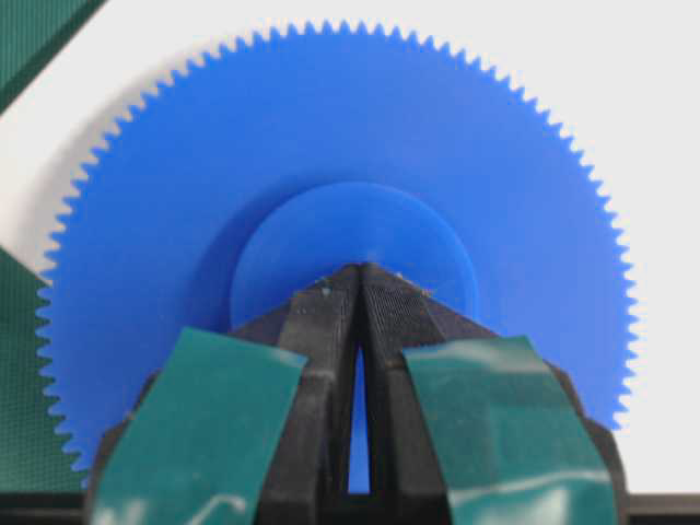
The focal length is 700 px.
Can you tell how far pixel column 672, row 108 is from the camera in m?

Approximately 0.174m.

What's the distance from my viewpoint to pixel column 667, row 236 in m?

Approximately 0.171m.

how far pixel column 124, row 191 from pixel column 331, row 69
[m]

Approximately 0.056m.

Where along the depth axis is pixel column 80, row 317, counting from the camera in m?

Approximately 0.161m.

